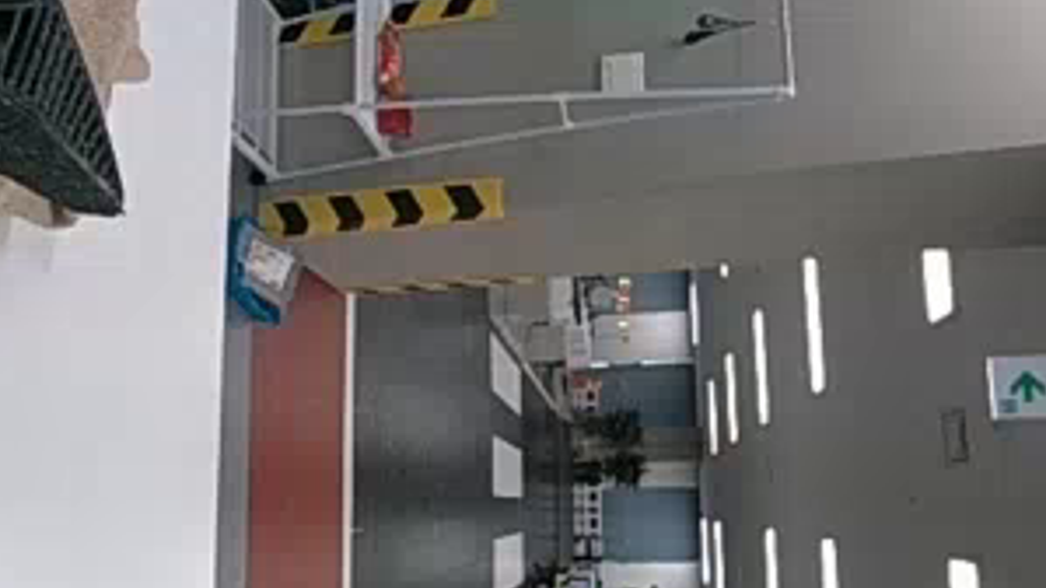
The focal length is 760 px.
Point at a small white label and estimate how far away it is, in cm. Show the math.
Pixel: (1023, 386)
Endpoints: (1026, 359), (1029, 418)
Size in pixels = √((1029 - 1026)² + (418 - 359)²) = 59 px
Physical size ≈ 21.4 cm
Distance from the camera = focal length · physical size / size in pixels = 760 · 21.4 / 59 = 275.7 cm
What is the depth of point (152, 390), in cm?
54.6
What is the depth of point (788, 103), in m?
2.09
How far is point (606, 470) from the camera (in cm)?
1245.3
